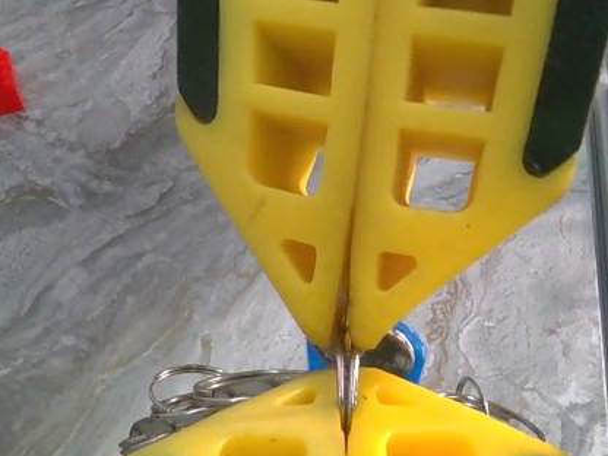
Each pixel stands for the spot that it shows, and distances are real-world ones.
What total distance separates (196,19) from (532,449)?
0.07 m

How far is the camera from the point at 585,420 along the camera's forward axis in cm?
26.9

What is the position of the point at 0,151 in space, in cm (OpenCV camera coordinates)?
(-21.2, -5.4, 40.7)

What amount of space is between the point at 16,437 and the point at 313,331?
0.24 metres

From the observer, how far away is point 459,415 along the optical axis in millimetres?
75

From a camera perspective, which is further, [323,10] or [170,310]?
[170,310]

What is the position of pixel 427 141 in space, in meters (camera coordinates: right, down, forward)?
(0.015, -0.011, 0.070)

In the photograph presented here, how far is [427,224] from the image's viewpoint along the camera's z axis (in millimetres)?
71

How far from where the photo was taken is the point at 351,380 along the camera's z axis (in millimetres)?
83

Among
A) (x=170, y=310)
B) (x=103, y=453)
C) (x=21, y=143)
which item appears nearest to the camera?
(x=103, y=453)

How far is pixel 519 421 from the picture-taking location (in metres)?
0.26

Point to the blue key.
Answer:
[404,344]

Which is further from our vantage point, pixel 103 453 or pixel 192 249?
pixel 192 249

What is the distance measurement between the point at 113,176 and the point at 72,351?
0.433ft

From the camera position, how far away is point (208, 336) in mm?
304

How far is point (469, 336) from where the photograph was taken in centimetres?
30.1

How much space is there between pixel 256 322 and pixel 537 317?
15.1cm

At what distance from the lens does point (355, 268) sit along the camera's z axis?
7.6cm
